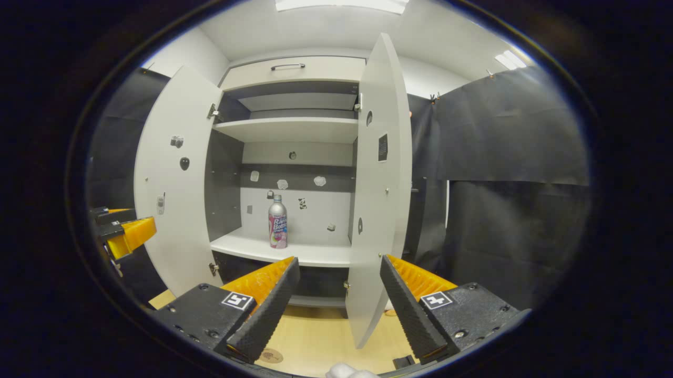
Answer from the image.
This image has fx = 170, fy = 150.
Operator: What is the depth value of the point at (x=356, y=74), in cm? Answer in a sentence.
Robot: The photo places the point at (x=356, y=74) at a depth of 41.9 cm.
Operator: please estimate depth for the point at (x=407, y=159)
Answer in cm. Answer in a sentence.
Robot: The photo places the point at (x=407, y=159) at a depth of 16.5 cm.
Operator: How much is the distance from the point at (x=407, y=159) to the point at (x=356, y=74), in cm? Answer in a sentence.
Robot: The point at (x=356, y=74) lies at a distance from the point at (x=407, y=159) of about 47.5 cm.
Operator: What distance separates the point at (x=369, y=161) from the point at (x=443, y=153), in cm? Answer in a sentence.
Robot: distance from the point at (x=369, y=161) to the point at (x=443, y=153) is roughly 89.5 cm
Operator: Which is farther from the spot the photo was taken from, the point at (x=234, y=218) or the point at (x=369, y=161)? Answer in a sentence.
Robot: Of the two, the point at (x=234, y=218) and the point at (x=369, y=161), the farther is the point at (x=234, y=218).
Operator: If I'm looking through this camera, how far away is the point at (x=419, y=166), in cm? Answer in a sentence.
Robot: The point at (x=419, y=166) is at a depth of 95.6 cm.
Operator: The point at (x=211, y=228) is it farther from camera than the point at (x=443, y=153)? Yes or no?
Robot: no
